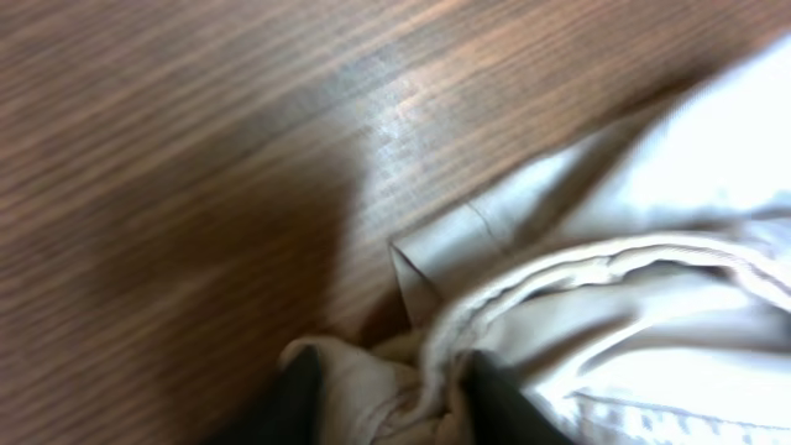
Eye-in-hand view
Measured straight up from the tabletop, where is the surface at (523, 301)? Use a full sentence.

Relative to the tabletop, the height of the surface at (523, 301) is 27 millimeters.

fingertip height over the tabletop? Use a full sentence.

To bring its tips level with the tabletop, the hand must descend 43 millimeters.

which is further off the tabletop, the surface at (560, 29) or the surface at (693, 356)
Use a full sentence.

Of the surface at (560, 29) and the surface at (693, 356), the surface at (693, 356) is higher.

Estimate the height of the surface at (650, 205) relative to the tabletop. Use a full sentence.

The surface at (650, 205) is 25 millimeters above the tabletop.

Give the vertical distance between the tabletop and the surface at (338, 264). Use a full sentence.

The surface at (338, 264) is 0 millimeters above the tabletop.

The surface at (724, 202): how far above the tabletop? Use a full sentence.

Measured up from the tabletop, the surface at (724, 202) is at 28 millimeters.

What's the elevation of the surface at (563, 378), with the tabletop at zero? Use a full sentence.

The surface at (563, 378) is 33 millimeters above the tabletop.

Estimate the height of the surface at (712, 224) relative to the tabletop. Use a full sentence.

Measured up from the tabletop, the surface at (712, 224) is at 28 millimeters.

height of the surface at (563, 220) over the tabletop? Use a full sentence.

Measured up from the tabletop, the surface at (563, 220) is at 16 millimeters.

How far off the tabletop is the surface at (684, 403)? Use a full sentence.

Relative to the tabletop, the height of the surface at (684, 403) is 34 millimeters.

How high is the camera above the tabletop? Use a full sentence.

The camera is 132 millimeters above the tabletop.

